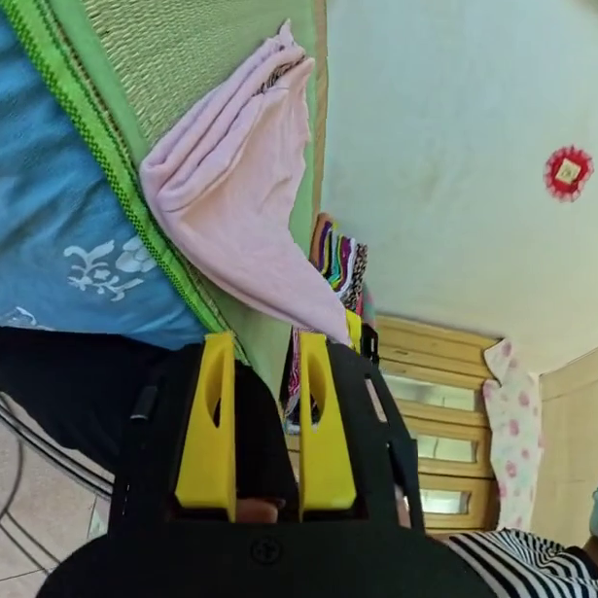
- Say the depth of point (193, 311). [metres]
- Estimated at 0.232 metres.
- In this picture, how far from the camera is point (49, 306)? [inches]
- I'd estimate 7.2 inches.
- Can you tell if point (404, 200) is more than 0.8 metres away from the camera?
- yes
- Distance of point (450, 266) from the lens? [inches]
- Roughly 66.3 inches.
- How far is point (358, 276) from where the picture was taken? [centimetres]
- Roughly 141.1 centimetres.
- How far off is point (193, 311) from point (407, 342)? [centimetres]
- Straight line: 218.4 centimetres.
